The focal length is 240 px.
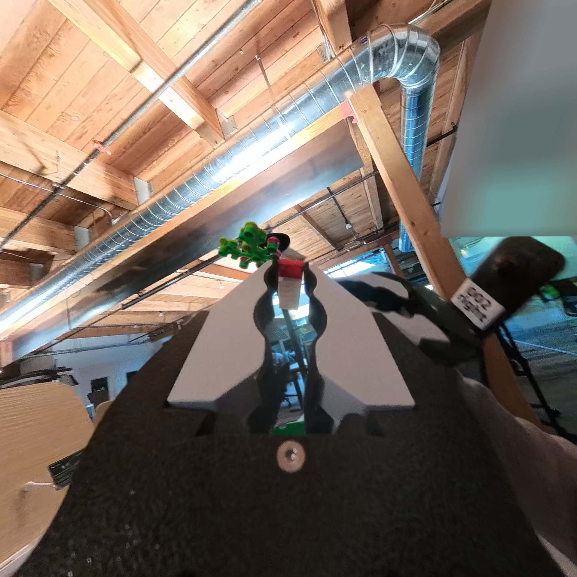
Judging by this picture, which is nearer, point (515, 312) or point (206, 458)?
point (206, 458)

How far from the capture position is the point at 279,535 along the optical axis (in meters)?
0.040

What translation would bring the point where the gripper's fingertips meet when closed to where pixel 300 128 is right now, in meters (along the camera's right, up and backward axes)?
(0.089, 1.220, -1.716)

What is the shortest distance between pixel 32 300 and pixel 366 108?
455.3cm

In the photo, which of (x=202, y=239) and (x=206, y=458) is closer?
(x=206, y=458)

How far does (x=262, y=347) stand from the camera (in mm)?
78

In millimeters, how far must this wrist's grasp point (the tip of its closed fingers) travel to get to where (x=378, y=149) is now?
2115

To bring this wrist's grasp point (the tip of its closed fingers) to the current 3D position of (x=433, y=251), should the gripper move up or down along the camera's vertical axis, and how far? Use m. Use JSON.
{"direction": "up", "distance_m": 0.238}

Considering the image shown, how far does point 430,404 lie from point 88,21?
7.405 ft

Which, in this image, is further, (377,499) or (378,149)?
(378,149)

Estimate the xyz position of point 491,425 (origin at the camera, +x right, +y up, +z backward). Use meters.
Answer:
(0.193, -0.130, -0.230)

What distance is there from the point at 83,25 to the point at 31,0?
0.477m

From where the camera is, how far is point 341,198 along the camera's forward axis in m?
4.666

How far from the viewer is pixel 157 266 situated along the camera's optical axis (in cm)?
307.4

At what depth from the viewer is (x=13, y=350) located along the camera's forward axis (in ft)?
15.229

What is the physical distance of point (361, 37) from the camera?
1.540 meters

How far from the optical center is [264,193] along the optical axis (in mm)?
2500

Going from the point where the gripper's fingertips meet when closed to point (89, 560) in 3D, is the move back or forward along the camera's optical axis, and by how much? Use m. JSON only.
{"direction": "back", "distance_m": 0.115}

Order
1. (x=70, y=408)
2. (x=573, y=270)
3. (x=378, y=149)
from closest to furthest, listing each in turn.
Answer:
(x=70, y=408), (x=378, y=149), (x=573, y=270)

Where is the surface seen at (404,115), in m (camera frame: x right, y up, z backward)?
(1.033, 1.533, -2.146)

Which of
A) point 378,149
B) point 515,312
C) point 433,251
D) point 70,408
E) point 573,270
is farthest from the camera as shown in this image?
point 573,270

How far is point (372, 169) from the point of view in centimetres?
357.1

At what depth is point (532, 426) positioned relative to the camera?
24.5cm

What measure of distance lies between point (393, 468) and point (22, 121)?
10.574 feet

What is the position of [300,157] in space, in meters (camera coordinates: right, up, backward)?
(0.122, 1.274, -2.361)

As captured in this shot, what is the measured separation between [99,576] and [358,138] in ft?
11.528

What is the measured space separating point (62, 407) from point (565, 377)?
3.891 m
